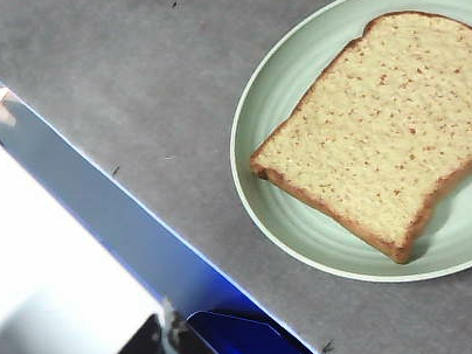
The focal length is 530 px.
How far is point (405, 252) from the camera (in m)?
0.301
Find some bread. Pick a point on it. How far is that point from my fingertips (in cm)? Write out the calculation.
Where the fingertips would meet: pixel (165, 326), depth ≈ 13.4 cm
Bread: pixel (402, 116), depth ≈ 32.0 cm
Forward = object depth - fingertip depth = 32.0 - 13.4 = 18.6 cm
Right of the fingertips ≈ 14.3 cm
Down from the fingertips ≈ -9.2 cm
Distance = √(forward² + right² + down²) = √(18.6² + 14.3² + (-9.2)²) = 25.2 cm
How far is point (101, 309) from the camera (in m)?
0.406
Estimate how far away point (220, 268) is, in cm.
37.0
